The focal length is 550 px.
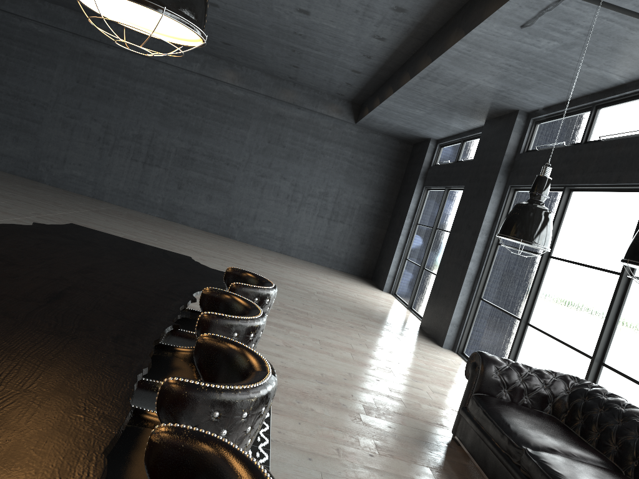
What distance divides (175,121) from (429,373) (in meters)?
10.1

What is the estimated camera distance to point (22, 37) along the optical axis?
1372 cm

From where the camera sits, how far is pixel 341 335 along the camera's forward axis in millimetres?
7333

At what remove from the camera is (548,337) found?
6.31 meters

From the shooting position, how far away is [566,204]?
22.1 ft

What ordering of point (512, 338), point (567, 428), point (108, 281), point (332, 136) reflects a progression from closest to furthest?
point (108, 281) < point (567, 428) < point (512, 338) < point (332, 136)

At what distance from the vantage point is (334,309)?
29.5ft

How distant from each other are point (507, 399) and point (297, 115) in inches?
433

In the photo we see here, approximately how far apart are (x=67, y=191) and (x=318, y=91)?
687 centimetres

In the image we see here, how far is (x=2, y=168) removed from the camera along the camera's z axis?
13930mm

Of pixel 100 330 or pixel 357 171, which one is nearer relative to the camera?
pixel 100 330

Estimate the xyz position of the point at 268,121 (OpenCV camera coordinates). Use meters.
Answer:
(-1.34, -2.91, 14.37)

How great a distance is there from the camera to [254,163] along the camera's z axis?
1442 cm

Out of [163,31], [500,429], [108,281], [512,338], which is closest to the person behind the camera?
[108,281]

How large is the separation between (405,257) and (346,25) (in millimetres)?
6163

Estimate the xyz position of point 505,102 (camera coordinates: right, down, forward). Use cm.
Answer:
(276, -195, 820)

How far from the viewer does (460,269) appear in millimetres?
8804

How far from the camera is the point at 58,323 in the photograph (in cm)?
194

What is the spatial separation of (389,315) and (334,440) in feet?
20.5

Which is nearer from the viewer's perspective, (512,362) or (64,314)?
(64,314)

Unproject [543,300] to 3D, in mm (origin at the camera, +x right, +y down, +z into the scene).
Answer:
(2688, 796, 6631)

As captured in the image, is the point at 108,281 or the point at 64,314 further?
the point at 108,281

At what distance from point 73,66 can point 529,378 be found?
1332cm
